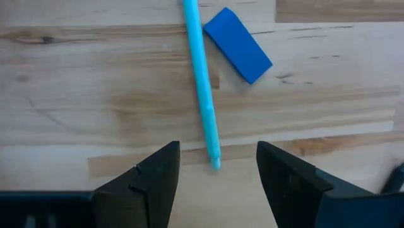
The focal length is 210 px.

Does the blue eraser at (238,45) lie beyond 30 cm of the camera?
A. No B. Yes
A

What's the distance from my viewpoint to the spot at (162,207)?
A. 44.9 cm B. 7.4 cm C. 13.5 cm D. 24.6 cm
B

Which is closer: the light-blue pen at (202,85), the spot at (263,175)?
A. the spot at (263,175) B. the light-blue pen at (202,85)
A

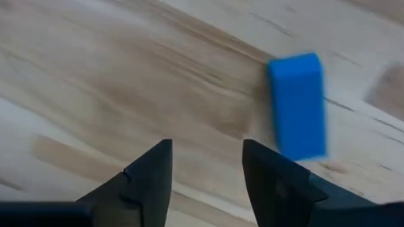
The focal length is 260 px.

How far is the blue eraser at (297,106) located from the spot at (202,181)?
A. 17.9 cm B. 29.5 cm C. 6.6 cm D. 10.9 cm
C

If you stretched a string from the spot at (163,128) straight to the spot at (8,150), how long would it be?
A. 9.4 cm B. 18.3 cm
A

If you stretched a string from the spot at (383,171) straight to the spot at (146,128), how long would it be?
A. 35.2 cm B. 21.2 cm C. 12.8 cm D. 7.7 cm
C

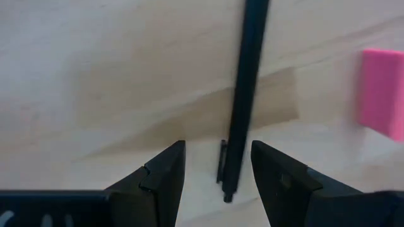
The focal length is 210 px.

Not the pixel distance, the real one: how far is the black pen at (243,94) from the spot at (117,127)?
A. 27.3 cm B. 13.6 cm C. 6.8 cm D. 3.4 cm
C

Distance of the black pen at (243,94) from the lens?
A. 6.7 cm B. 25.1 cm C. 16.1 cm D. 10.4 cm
D

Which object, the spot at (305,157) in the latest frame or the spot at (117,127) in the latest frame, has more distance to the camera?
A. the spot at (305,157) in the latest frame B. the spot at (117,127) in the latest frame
A

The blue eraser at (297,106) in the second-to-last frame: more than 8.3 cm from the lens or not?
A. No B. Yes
B

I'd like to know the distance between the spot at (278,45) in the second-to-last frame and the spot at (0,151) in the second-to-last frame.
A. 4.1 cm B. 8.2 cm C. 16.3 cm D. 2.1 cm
C

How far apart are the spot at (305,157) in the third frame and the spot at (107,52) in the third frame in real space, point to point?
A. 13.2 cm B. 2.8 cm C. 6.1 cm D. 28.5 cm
A

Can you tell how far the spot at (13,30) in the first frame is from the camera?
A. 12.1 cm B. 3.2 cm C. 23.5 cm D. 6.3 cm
A

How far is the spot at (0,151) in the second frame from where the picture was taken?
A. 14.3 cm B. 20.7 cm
A

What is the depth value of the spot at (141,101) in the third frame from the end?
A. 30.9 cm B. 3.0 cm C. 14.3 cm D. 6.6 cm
C

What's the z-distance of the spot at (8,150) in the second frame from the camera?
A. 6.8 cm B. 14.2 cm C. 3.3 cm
B

